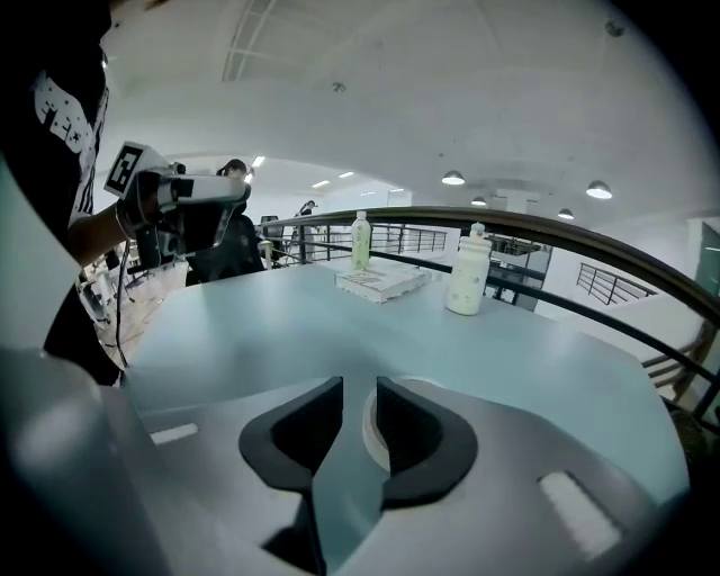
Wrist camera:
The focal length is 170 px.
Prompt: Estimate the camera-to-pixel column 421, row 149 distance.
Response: About 11.3 feet

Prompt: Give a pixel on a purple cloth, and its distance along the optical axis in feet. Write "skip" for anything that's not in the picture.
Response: skip

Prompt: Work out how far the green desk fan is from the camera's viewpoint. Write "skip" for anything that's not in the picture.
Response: skip

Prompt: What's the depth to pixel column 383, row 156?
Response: About 11.1 feet

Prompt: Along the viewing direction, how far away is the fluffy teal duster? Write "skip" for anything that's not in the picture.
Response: skip

